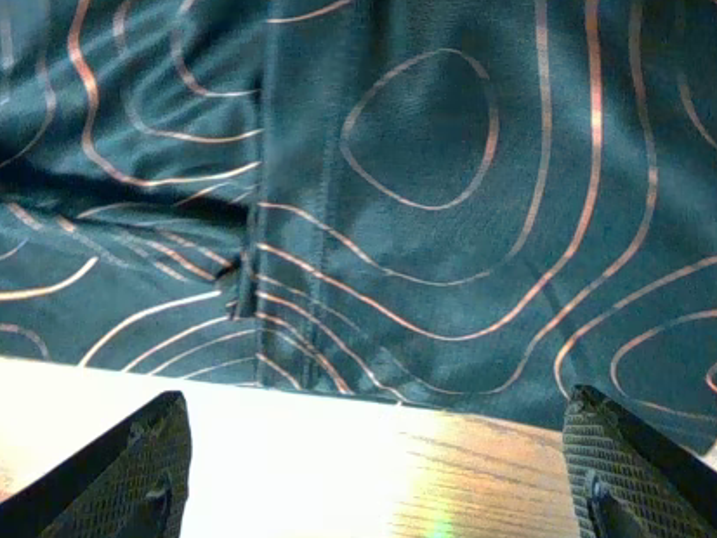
Operator: how far ahead of the gripper tips is the patterned cloth located at <431, 164> along its axis
Give it in millimeters. Answer in a sentence.
Robot: That'd be 82 millimeters.
Operator: If I wanted my jaws lined up with the patterned cloth located at <431, 164>, how far would I slide sideways? Give it in millimeters. Tell me briefly.
Robot: Close to 16 millimeters right.
Operator: Where does the patterned cloth located at <431, 164> lie vertically with respect to the gripper's line of approach, according to the wrist camera? Give it in millimeters. Tell me briefly.
Robot: A correction of 21 millimeters up.
